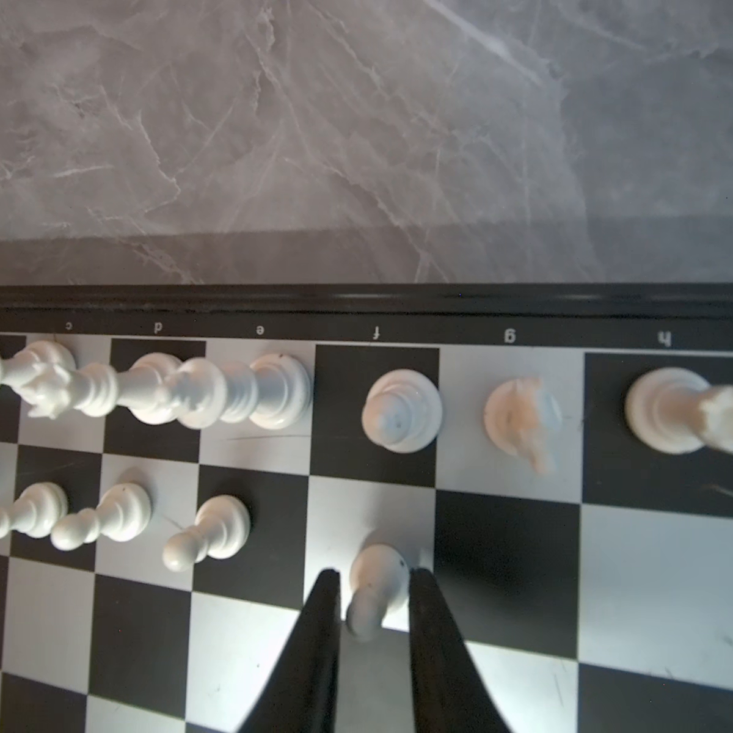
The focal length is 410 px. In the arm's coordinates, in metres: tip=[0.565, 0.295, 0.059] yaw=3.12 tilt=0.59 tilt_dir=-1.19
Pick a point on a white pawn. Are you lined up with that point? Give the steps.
White pawn: pixel (378, 568)
Where the gripper would land: (368, 589)
Gap right in the image ≈ 0.000 m
Gap up in the image ≈ 0.000 m
Image right, in the arm's axes = (cos(yaw), sin(yaw)) = (cos(3.12), sin(3.12)) = (-1.000, 0.022)
Image up, in the arm's axes = (-sin(yaw), cos(yaw)) = (-0.022, -1.000)
Move = gap right × image right + gap up × image up = 0.000 × (-1.000, 0.022) + 0.000 × (-0.022, -1.000) = (0.000, 0.000) m
New position = tip + move = (0.565, 0.295) + (0.000, 0.000) = (0.565, 0.295) m
Distance to move = √(0.000² + 0.000²) = 0.000 m
Lined up (within 0.02 m)? 0.000 < 0.02, so yes
